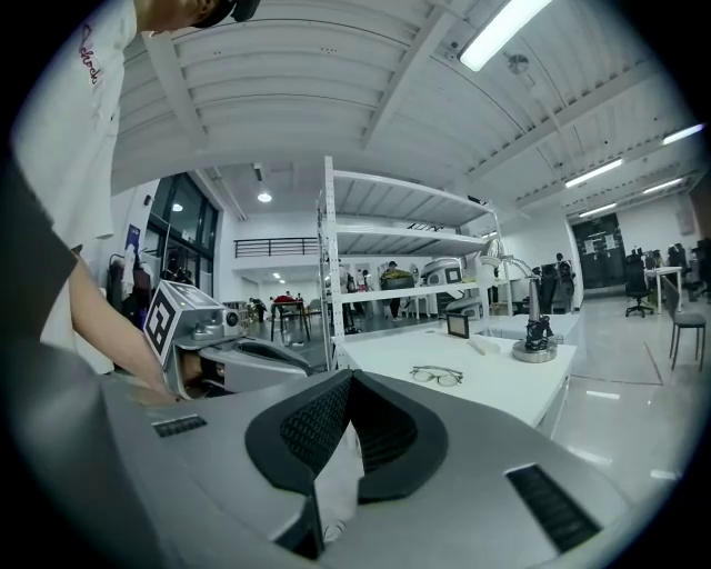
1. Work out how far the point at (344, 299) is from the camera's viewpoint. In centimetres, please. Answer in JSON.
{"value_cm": 92.0}
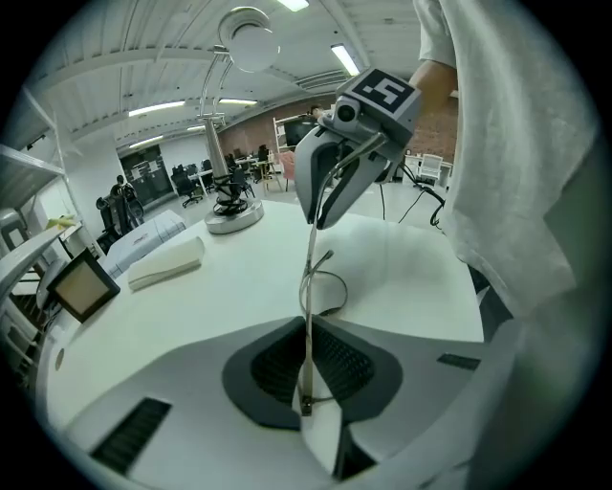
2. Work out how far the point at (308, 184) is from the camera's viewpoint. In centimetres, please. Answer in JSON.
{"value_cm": 13.0}
